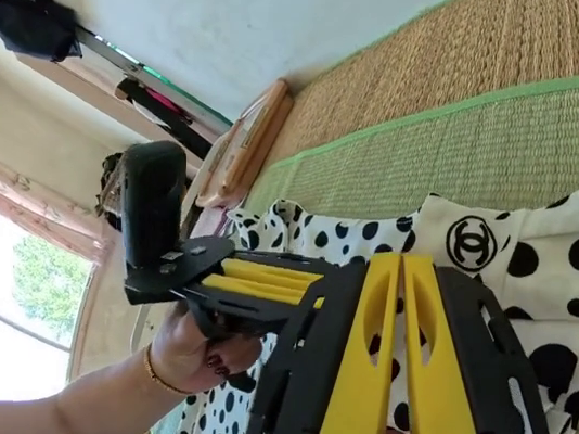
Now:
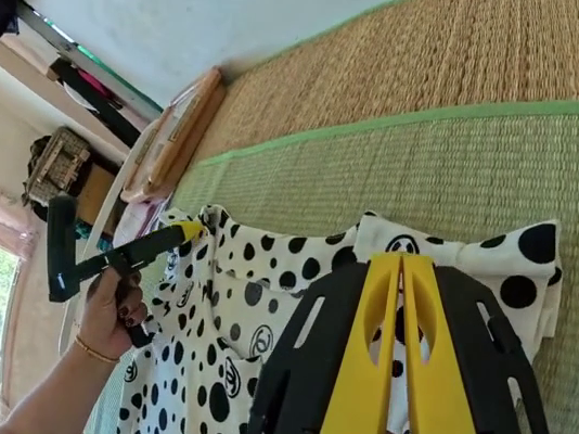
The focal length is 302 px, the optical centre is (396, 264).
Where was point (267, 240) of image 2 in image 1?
[340, 228]
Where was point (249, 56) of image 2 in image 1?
[314, 67]
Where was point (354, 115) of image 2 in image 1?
[418, 106]
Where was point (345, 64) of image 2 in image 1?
[406, 63]
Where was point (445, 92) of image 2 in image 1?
[504, 75]
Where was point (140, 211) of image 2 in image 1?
[215, 214]
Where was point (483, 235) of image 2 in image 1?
[550, 200]
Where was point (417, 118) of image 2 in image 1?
[480, 102]
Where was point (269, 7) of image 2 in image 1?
[327, 17]
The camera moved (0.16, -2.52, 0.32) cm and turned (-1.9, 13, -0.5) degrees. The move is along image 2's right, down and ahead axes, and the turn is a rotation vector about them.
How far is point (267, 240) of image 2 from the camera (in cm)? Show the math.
In image 1: (340, 228)
Lens distortion: too large to triangulate
Depth ≈ 25.7 cm
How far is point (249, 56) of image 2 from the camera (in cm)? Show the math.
In image 1: (314, 67)
Lens distortion: too large to triangulate
Depth ≈ 49.2 cm
